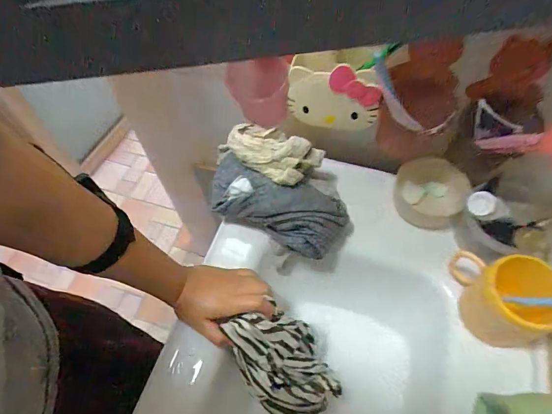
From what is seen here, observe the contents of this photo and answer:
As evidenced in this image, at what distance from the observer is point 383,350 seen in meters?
0.552

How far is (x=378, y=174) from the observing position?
59.9 centimetres

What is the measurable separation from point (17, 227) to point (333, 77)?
386mm

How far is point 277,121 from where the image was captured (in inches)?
22.12

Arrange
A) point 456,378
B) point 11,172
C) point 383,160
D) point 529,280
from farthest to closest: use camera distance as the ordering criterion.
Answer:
1. point 383,160
2. point 456,378
3. point 529,280
4. point 11,172

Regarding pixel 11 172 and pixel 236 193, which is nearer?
pixel 11 172

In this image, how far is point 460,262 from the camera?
495 mm

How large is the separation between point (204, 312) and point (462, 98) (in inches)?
17.13

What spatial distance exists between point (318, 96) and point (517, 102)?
25.3 centimetres

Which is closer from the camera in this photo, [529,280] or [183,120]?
[529,280]

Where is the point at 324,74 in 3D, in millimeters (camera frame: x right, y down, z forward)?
(64, -174, 465)

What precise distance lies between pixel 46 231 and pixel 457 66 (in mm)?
472

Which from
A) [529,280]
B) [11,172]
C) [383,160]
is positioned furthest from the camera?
[383,160]

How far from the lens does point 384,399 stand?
52.7 cm

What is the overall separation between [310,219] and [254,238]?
0.590 feet

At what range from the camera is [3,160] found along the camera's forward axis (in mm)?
268

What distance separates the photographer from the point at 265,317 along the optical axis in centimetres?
46.5

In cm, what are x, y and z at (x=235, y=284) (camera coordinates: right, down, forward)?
(-5.4, 10.4, 47.6)

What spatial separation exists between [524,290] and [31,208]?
20.77 inches

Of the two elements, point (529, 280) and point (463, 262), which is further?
point (463, 262)

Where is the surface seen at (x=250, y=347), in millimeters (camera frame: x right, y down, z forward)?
(-33, 183, 460)

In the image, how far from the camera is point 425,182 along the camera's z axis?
22.69 inches

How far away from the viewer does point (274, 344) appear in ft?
1.530
